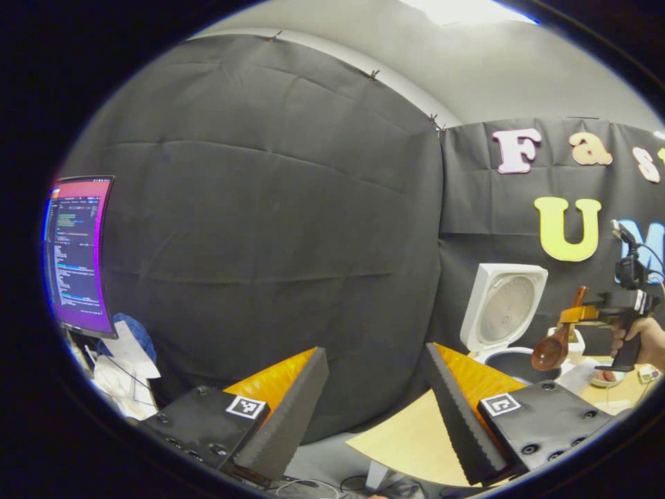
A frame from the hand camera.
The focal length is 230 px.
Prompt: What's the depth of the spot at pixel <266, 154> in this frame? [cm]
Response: 58.8 centimetres.

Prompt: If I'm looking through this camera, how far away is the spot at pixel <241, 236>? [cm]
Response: Looks like 57.1 centimetres.

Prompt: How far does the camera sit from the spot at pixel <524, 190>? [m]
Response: Roughly 0.733 metres.

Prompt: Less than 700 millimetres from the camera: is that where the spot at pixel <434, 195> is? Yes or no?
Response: no

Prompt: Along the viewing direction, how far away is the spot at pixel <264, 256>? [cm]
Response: The spot at pixel <264, 256> sits about 61.2 centimetres away.

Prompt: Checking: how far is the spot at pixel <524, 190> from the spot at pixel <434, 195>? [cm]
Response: approx 51.4 centimetres

